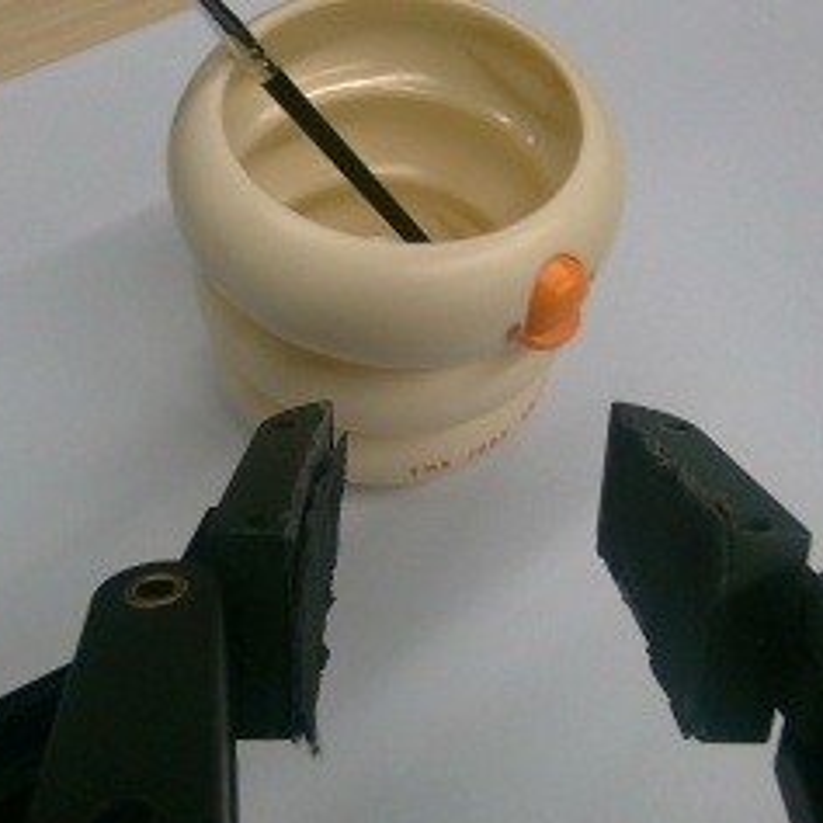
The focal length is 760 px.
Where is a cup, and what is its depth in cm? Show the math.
Location: (414, 331)
Edges: (189, 243), (609, 243)
Size in pixels = 609 - 189 = 420 px
Actual size ≈ 8.7 cm
Depth = focal length · actual size / size in pixels = 760 · 8.7 / 420 = 15.7 cm
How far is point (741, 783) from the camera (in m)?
0.201
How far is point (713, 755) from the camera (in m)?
0.203
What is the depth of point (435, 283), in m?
0.144
